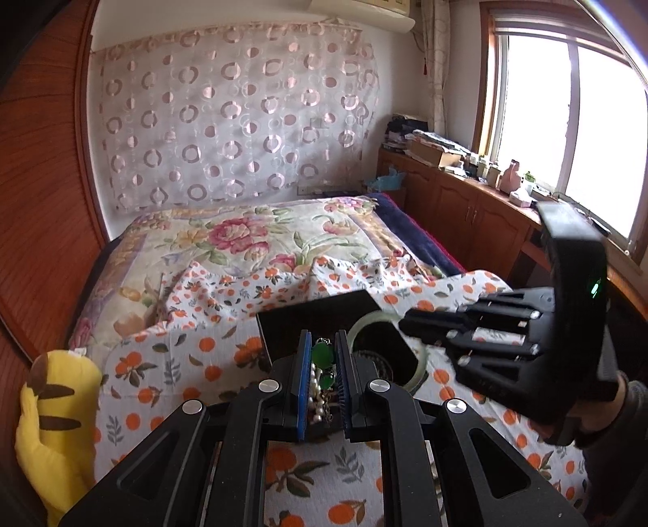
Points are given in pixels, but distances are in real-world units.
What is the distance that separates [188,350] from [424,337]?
261mm

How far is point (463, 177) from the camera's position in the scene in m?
1.393

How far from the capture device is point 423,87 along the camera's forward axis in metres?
1.660

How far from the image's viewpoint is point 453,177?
1.388 m

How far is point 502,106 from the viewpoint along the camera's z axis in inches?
47.85

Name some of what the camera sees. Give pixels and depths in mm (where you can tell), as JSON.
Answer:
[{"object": "yellow plush toy", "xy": [57, 426]}, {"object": "box", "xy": [324, 316], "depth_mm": 276}, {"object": "floral quilt", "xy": [251, 239], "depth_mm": 1002}, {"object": "cluttered wooden cabinet", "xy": [466, 195], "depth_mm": 1324}, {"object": "green-stone necklace", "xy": [323, 357]}]

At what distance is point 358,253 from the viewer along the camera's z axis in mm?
961

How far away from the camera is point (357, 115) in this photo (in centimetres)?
177.4

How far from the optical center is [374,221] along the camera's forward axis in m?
1.215

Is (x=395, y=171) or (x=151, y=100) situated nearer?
(x=151, y=100)

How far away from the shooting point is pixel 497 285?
401 mm

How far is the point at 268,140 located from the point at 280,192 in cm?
47.2

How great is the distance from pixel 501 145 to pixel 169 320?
2300mm

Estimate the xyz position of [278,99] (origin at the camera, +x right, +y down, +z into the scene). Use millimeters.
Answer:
(-341, -1344, 1526)

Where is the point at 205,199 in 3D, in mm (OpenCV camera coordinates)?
(-959, -620, 1796)

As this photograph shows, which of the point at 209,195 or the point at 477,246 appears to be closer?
the point at 477,246

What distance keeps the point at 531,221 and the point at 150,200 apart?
2.588 meters
